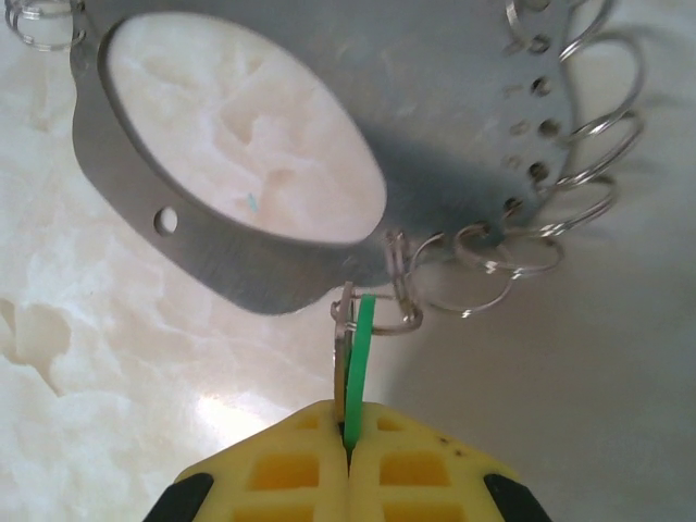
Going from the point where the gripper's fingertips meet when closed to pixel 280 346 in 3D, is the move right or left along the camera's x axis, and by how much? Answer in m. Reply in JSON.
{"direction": "left", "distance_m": 0.020}

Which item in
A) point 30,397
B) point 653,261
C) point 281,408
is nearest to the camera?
point 653,261

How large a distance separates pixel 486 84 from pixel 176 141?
93mm

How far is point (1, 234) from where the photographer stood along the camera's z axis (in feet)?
0.53

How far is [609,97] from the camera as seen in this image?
3.66 inches

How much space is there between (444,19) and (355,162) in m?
0.04

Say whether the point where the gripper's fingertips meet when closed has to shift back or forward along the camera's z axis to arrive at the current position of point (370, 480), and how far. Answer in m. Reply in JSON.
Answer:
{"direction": "back", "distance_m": 0.031}

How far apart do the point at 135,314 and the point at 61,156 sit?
66 mm

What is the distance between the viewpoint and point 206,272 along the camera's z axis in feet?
0.42

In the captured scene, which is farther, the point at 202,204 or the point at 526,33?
the point at 202,204

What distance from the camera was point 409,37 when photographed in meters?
0.11

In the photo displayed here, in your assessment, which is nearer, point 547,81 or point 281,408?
point 547,81

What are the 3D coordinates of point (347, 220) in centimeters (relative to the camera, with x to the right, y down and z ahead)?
(0.0, -1.2, 11.3)

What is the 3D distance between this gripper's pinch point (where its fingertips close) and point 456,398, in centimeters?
2.7

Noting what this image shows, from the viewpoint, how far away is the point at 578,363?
9.4cm

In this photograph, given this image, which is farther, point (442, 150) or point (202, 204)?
point (202, 204)

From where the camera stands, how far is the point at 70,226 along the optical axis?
0.15 metres

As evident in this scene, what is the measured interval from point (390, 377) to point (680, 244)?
0.07 metres

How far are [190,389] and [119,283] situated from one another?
0.04m

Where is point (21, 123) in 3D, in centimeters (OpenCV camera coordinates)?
(-12.3, -5.3, 15.9)

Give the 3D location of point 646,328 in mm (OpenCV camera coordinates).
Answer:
(63, 13, 89)

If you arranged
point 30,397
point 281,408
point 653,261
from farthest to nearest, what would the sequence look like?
point 30,397, point 281,408, point 653,261

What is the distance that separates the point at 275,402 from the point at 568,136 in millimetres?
99

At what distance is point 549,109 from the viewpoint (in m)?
0.10

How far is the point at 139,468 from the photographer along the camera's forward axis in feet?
0.44

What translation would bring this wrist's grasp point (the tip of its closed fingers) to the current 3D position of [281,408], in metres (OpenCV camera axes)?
(-0.019, 0.004, 0.025)

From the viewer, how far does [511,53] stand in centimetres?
10.0
